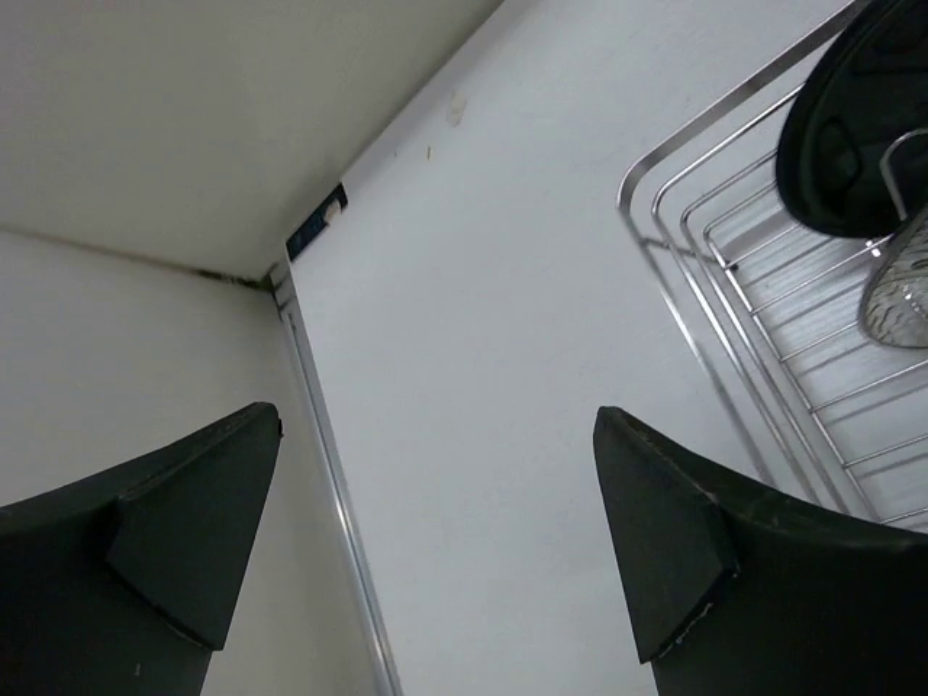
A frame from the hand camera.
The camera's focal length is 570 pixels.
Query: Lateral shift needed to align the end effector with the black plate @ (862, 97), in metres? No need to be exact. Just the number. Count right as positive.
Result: 0.16
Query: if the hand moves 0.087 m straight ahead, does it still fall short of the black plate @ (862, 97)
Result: Yes.
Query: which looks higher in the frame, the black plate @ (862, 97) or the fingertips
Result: The black plate @ (862, 97).
